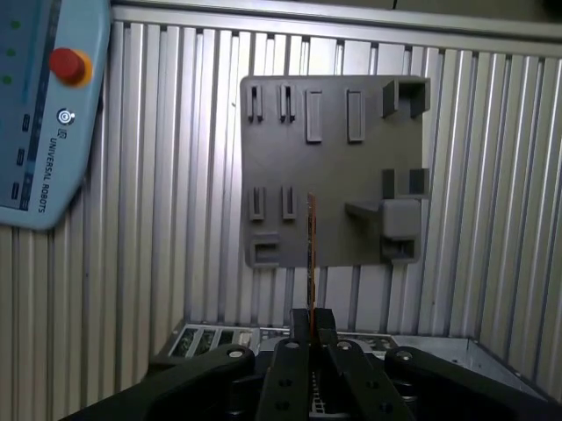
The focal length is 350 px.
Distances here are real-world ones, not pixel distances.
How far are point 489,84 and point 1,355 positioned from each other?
65.6 cm

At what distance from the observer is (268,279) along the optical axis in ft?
1.337

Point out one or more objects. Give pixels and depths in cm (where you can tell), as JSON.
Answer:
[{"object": "stick", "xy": [310, 246]}, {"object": "plate", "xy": [335, 174], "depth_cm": 39.3}, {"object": "pendant", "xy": [43, 132], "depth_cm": 35.1}, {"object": "table", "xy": [175, 174], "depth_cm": 39.3}]

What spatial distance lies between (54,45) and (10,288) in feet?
0.905

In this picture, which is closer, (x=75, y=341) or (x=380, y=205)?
(x=380, y=205)

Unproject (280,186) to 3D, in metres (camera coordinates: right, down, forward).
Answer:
(-0.001, -0.031, 0.391)

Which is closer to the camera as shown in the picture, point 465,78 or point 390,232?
point 390,232

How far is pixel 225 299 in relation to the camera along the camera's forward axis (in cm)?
40.8

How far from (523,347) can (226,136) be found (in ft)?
1.461

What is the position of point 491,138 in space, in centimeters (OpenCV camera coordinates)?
(24.7, -9.0, 40.5)

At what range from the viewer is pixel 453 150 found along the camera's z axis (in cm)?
40.5

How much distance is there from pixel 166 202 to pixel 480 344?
1.321 feet

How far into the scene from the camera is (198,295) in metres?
0.406

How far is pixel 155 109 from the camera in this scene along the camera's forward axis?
386 mm

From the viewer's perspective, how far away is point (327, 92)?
38.3 cm

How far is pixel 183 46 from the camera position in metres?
0.383

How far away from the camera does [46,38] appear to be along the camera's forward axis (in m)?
0.345
